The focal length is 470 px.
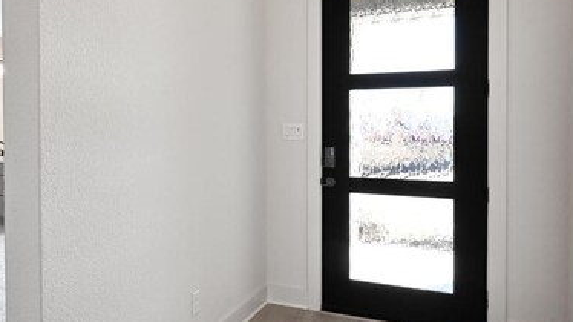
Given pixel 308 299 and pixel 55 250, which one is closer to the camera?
pixel 55 250

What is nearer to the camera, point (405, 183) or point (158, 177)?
point (158, 177)

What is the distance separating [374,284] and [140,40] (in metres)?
2.08

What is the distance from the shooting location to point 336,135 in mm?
3098

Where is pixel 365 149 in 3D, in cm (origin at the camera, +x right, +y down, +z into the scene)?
(50, -7, 305)

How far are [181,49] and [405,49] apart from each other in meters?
1.42

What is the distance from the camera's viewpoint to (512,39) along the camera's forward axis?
8.89 feet

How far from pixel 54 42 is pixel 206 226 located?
130cm

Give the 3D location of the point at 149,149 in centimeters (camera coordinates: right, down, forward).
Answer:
(-60, -5, 198)

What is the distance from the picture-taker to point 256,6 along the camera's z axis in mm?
3121

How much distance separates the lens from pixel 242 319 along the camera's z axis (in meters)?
2.91

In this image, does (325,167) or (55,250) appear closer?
(55,250)

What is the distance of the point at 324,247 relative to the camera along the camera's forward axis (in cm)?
315

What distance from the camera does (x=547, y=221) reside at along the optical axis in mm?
2662

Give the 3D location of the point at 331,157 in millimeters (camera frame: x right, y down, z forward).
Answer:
(289, -22, 3108)

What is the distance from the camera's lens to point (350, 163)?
10.1ft

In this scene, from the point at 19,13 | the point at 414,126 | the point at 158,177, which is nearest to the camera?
the point at 19,13

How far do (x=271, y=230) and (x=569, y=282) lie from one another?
1755 mm

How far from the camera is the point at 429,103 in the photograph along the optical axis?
114 inches

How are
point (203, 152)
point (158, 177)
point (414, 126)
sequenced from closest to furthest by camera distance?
point (158, 177) → point (203, 152) → point (414, 126)

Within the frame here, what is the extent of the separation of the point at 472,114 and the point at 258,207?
1441 mm

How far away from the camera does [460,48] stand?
282 cm

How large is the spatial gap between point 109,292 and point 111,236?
212mm
